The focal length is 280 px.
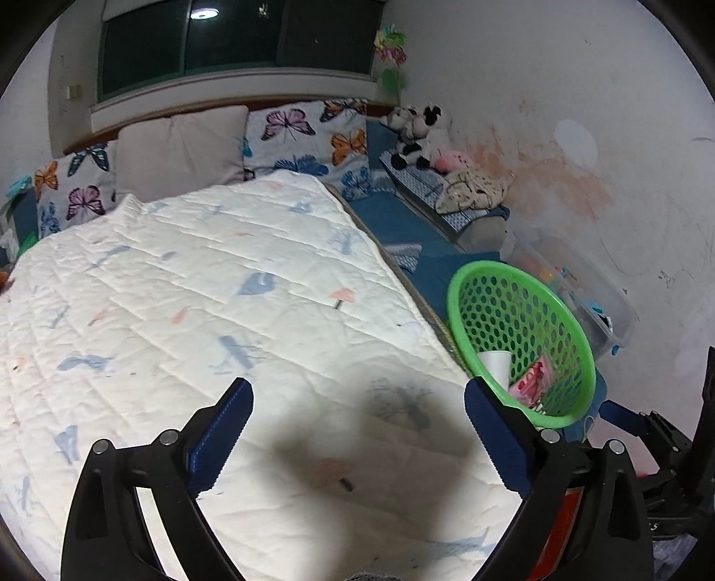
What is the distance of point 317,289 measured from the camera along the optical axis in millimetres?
303

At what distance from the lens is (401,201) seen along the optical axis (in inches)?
50.77

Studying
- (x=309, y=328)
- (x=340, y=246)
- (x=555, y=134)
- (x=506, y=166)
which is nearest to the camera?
(x=309, y=328)

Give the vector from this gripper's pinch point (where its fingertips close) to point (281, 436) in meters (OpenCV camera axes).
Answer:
(-0.057, 0.066, 0.057)

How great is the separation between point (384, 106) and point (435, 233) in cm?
77.2

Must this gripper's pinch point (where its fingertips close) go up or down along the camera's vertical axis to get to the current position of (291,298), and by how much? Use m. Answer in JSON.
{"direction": "up", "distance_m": 0.041}

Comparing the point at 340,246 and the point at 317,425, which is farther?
the point at 340,246

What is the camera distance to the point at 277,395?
211 millimetres

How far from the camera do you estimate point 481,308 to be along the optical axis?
0.445 metres

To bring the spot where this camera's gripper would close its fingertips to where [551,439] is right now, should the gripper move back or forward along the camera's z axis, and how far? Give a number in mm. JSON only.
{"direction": "back", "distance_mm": 69}

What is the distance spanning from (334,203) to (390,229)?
0.613 m

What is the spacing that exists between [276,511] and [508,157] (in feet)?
4.084

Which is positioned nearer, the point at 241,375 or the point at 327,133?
the point at 241,375

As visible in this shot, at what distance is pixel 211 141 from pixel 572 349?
124.7 cm

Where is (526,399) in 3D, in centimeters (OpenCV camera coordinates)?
(29.1, 16.3, 38.8)

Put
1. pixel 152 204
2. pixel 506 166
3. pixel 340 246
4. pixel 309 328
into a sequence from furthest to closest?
pixel 506 166
pixel 152 204
pixel 340 246
pixel 309 328

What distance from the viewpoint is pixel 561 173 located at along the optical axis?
69.1 cm

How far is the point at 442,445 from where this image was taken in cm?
19.8

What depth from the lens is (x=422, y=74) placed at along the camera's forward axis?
3.657ft

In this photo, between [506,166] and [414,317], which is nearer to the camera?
[414,317]

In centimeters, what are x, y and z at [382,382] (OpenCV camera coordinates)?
(2.2, 6.8, 23.3)

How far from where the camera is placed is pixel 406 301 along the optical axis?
0.315 meters

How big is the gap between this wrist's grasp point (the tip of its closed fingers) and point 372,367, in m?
0.116

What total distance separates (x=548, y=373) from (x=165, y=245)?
0.621 meters

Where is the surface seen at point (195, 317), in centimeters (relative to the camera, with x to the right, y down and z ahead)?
(-16.7, 1.3, 25.1)

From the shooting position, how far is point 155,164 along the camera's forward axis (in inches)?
29.63

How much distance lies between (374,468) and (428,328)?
159 mm
